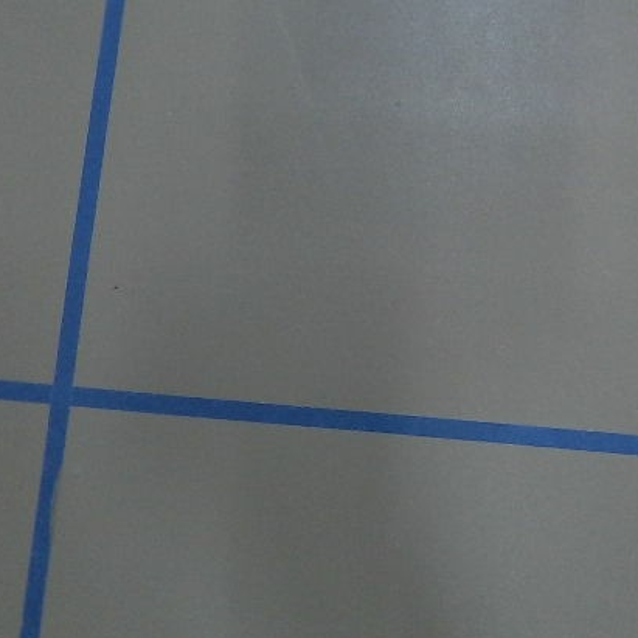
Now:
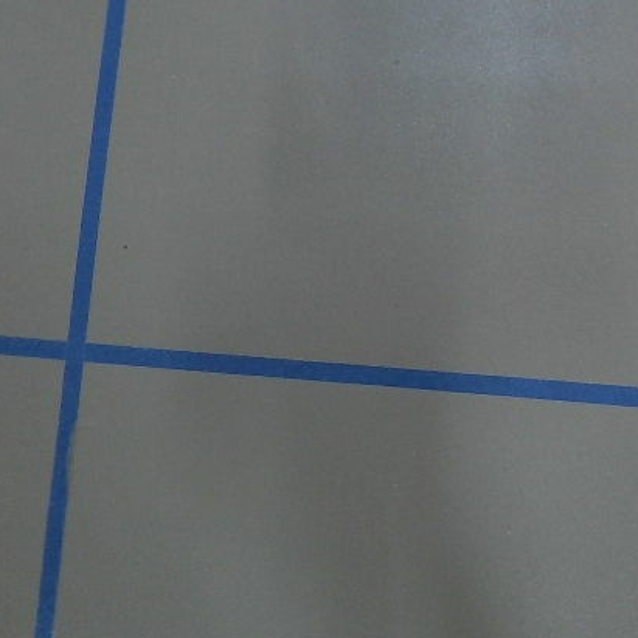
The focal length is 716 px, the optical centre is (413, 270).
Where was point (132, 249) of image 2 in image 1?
[123, 289]
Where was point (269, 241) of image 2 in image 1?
[265, 283]
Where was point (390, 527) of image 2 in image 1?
[386, 576]
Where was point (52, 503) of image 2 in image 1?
[34, 553]
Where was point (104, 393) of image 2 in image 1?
[91, 438]
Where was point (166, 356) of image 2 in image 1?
[157, 400]
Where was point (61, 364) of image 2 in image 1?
[46, 408]
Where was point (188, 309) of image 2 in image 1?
[180, 352]
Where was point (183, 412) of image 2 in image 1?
[174, 458]
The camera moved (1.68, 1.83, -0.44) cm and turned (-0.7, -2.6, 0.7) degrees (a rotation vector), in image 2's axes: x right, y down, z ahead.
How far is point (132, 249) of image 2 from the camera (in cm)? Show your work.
Match in image 1: (123, 289)
Lens distortion: small
Corrected for the turn = (123, 289) rotated by (0.7, 2.6, -0.7) degrees = (160, 283)
Disparity in y = 283 - 249 = 34 px
Pixels from centre = 283 - 270 = 13 px
Depth = (focal length · move down - pixels from centre · move ahead) / disparity = (716 · 1.83 - 13 · (-0.44)) / 34 = (1310.28 - (-5.72)) / 34 = 1316 / 34 = 38.7 cm
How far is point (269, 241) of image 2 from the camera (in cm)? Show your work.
Match in image 1: (265, 283)
Lens distortion: small
Corrected for the turn = (265, 283) rotated by (0.7, 2.6, -0.7) degrees = (299, 276)
Disparity in y = 276 - 241 = 35 px
Pixels from centre = 276 - 270 = 6 px
Depth = (focal length · move down - pixels from centre · move ahead) / disparity = (716 · 1.83 - 6 · (-0.44)) / 35 = (1310.28 - (-2.64)) / 35 = 1312.92 / 35 = 37.5 cm
